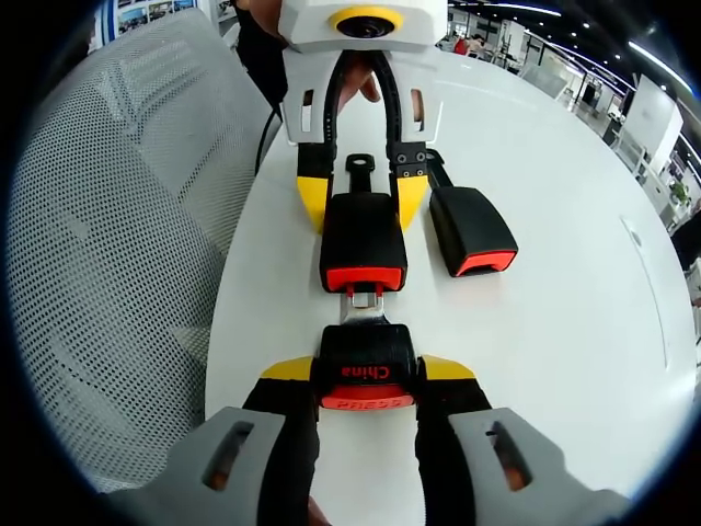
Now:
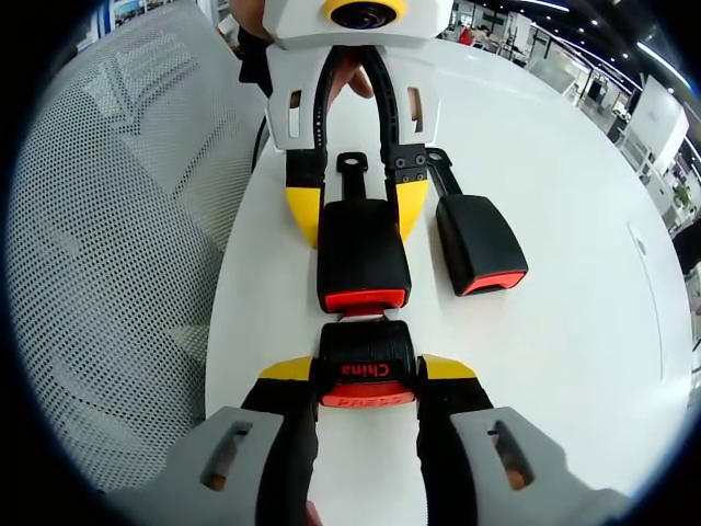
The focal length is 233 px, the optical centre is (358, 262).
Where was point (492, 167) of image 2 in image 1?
[484, 165]
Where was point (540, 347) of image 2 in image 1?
[537, 329]
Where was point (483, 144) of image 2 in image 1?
[476, 145]
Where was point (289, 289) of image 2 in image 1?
[292, 272]
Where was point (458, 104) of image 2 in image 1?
[452, 111]
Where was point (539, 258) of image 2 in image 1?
[532, 248]
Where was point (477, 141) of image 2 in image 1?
[469, 143]
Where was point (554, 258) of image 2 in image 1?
[547, 247]
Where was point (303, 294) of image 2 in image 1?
[306, 275]
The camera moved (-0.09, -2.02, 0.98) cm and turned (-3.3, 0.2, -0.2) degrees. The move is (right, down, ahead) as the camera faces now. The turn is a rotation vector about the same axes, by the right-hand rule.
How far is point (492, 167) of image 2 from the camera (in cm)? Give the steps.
In image 1: (484, 165)
Lens distortion: too large to triangulate
Depth by eye ≈ 21.0 cm
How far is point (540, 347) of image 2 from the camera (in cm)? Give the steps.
In image 1: (537, 329)
Lens distortion: too large to triangulate
Depth by eye ≈ 12.4 cm
